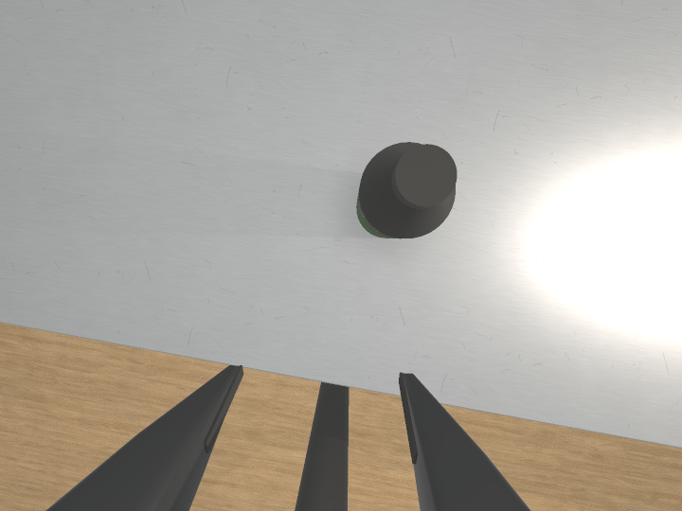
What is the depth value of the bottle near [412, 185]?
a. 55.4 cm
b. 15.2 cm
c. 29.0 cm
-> b
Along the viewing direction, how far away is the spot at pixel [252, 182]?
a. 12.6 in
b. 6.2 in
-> a
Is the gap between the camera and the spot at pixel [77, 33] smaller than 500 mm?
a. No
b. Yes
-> b
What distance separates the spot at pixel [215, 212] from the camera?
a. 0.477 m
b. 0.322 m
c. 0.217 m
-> b
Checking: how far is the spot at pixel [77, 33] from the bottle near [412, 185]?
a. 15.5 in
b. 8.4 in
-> a
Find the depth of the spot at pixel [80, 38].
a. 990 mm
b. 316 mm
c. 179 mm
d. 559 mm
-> b
